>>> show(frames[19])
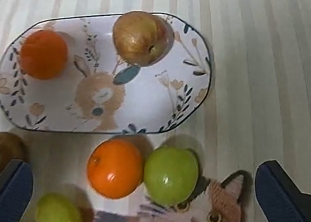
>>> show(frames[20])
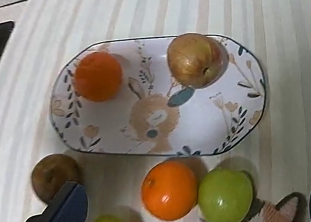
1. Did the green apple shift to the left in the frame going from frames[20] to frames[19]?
Yes.
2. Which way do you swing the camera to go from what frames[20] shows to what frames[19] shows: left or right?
Right.
